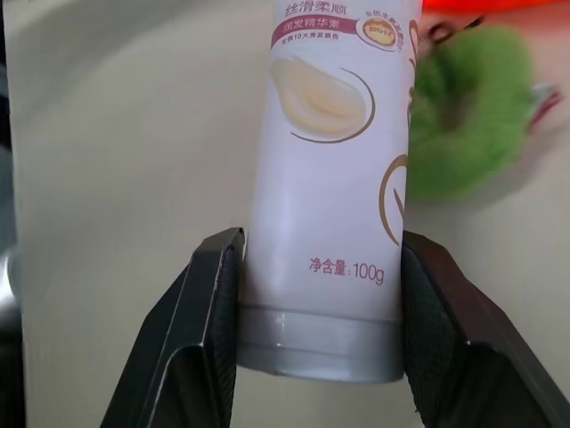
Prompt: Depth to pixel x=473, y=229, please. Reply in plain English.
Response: Roughly 4.6 in from the viewpoint.

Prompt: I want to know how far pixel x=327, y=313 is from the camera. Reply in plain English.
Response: Estimated at 2.8 in.

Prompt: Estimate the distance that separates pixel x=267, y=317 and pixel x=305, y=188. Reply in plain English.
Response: Around 1.2 in, point to point.

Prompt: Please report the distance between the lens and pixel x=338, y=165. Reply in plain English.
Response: Estimated at 3.2 in.

